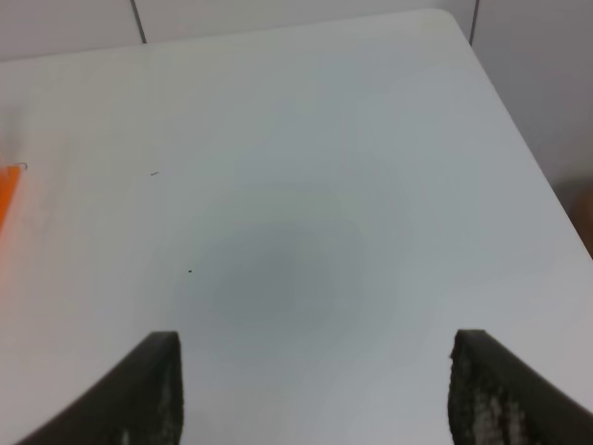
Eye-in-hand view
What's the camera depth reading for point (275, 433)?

Roughly 36.7 cm from the viewpoint.

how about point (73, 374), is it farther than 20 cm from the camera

Yes

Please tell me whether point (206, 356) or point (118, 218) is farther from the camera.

Point (118, 218) sits farther back.

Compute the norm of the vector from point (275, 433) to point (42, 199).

Roughly 31.0 cm in a straight line.

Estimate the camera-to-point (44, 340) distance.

Roughly 42.9 cm.

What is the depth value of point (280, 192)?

That's 51.4 cm.

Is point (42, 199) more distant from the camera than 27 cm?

Yes

